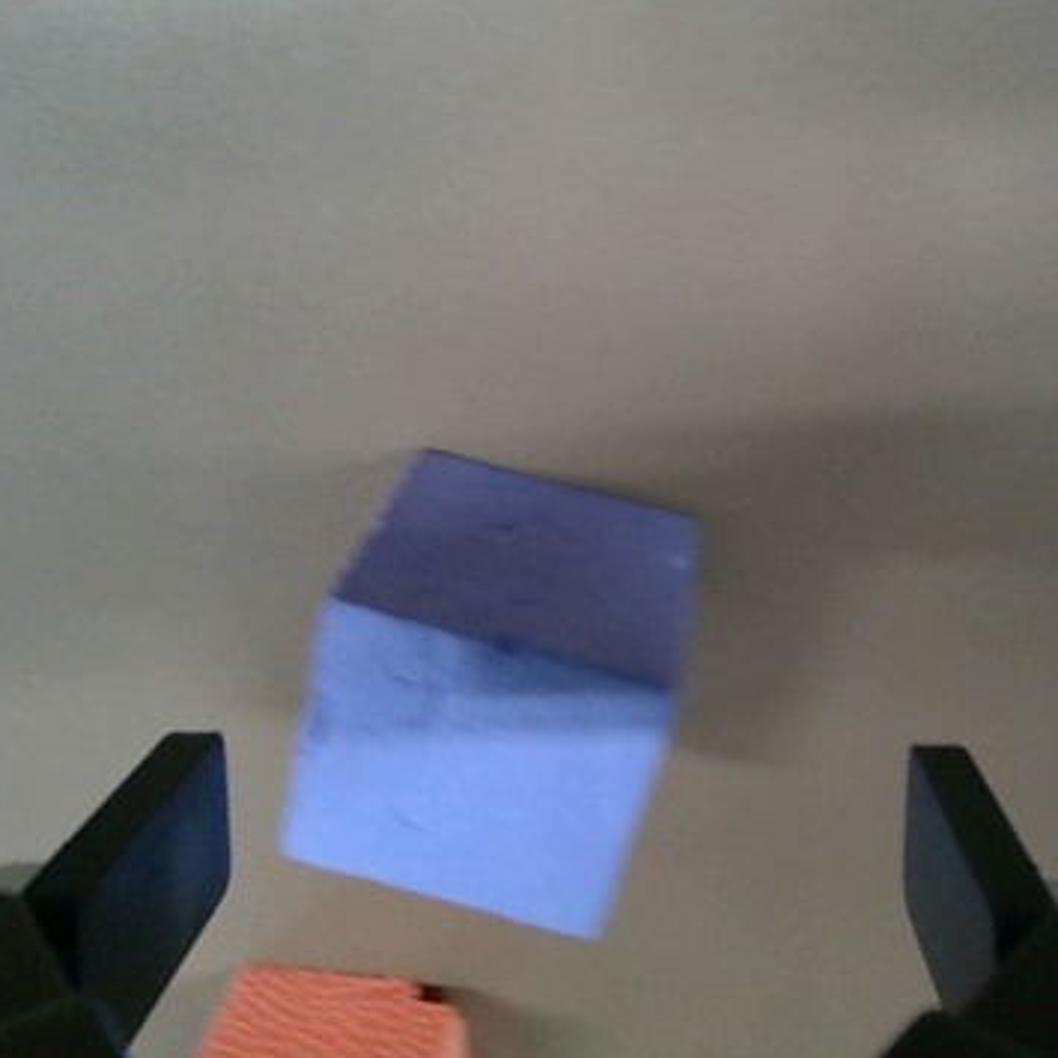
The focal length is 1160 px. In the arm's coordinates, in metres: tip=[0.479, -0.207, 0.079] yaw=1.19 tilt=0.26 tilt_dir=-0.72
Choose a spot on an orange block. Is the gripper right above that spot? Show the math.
Orange block: pixel (284, 1017)
Going straight down, the gripper lands at: (593, 684)
Error right in the picture ≈ -0.090 m
Error up in the picture ≈ -0.137 m
Picture right, in the arm's axes = (cos(yaw), sin(yaw)) = (cos(1.19), sin(1.19)) = (0.372, 0.928)
Picture up, in the arm's axes = (-sin(yaw), cos(yaw)) = (-0.928, 0.372)
Move = error right * picture right + error up * picture up = -0.090 * (0.372, 0.928) + (-0.137) * (-0.928, 0.372) = (0.094, -0.134) m
New position = tip + move = (0.479, -0.207) + (0.094, -0.134) = (0.573, -0.341) m
Length of the move = sqrt(0.094^2 + (-0.134)^2) = 0.164 m
Lined up (within 0.02 m)? 0.164 >= 0.02, so no
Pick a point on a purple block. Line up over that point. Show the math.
Purple block: pixel (484, 549)
Going straight down, the gripper lands at: (593, 684)
Error right in the picture ≈ -0.023 m
Error up in the picture ≈ 0.011 m
Picture right, in the arm's axes = (cos(yaw), sin(yaw)) = (cos(1.19), sin(1.19)) = (0.372, 0.928)
Picture up, in the arm's axes = (-sin(yaw), cos(yaw)) = (-0.928, 0.372)
Move = error right * picture right + error up * picture up = -0.023 * (0.372, 0.928) + 0.011 * (-0.928, 0.372) = (-0.019, -0.017) m
New position = tip + move = (0.479, -0.207) + (-0.019, -0.017) = (0.460, -0.224) m
Length of the move = sqrt((-0.019)^2 + (-0.017)^2) = 0.025 m
Lined up before the move (within 0.02 m)? 0.025 >= 0.02, so no
